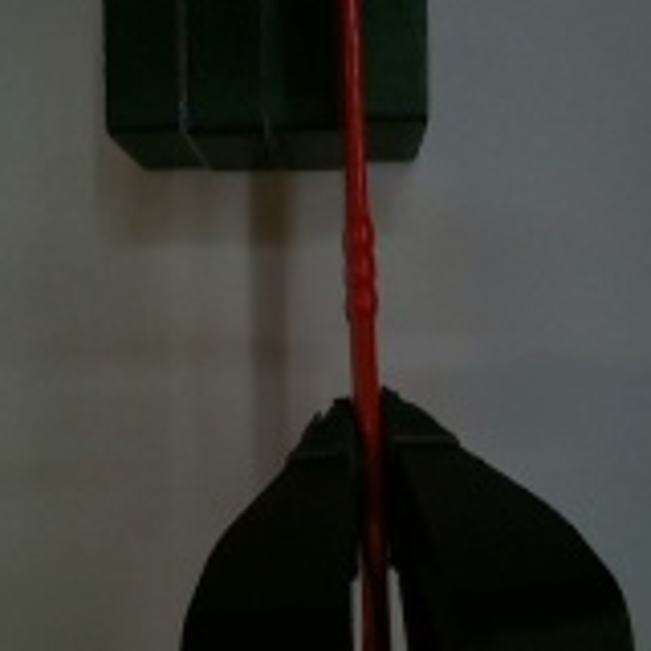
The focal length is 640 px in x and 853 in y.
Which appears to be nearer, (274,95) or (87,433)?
(274,95)

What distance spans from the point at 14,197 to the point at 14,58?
0.110 ft

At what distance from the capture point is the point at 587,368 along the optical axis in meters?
0.204

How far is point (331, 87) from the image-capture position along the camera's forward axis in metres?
0.169

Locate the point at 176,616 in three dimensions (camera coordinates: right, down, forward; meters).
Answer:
(-0.048, 0.071, 0.204)

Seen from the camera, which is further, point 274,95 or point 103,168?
point 103,168

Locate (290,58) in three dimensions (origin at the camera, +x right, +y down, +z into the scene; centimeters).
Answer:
(-0.9, -5.2, 17.0)

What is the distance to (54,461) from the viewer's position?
0.677ft

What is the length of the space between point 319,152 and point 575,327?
9.3 cm

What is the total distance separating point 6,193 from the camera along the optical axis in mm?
209

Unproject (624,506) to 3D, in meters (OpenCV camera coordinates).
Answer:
(0.098, 0.044, 0.202)

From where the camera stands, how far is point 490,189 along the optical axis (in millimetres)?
206

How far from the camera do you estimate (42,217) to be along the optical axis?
0.209 m

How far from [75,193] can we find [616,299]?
0.177 metres

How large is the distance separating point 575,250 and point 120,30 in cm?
14.5

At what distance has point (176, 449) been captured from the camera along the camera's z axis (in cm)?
20.6

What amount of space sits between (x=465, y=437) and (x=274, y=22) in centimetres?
11.0

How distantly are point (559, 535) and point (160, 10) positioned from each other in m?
0.143

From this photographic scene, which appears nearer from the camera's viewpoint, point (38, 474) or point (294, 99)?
point (294, 99)

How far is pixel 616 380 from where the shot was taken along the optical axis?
0.203 m

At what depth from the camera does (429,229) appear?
206mm
